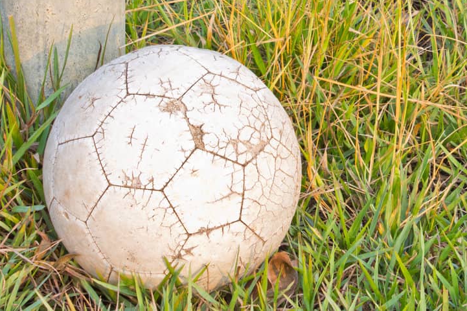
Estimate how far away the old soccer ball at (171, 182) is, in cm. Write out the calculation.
Endpoints: (42, 168), (301, 168)
True span: about 22.4 cm
Span in the image = 301 - 42 = 259 px
Focal length: about 3900 px
Depth = focal length * true span / span in the image = 3900 * 22.4 / 259 = 337.3 cm
